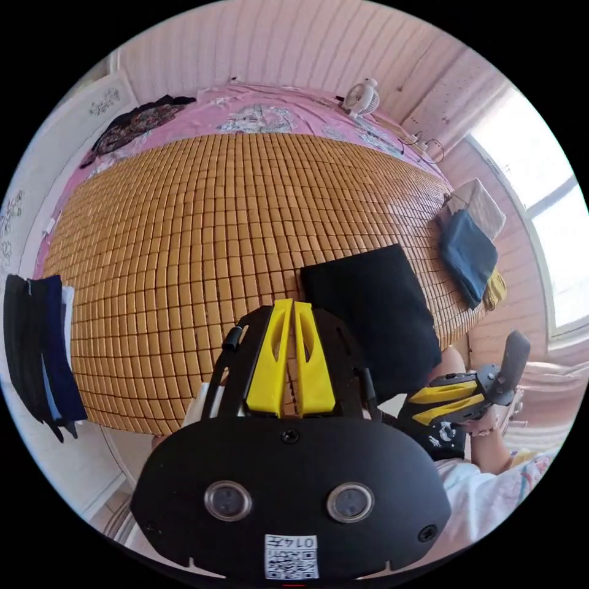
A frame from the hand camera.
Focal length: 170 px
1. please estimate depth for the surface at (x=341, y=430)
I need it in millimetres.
Around 46 millimetres
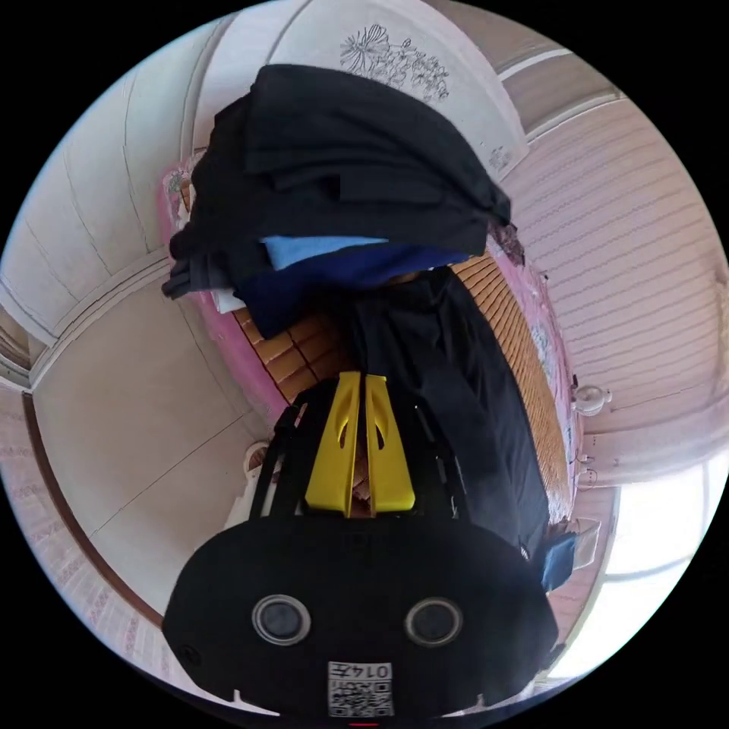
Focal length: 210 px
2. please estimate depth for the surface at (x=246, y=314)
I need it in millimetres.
Around 213 millimetres
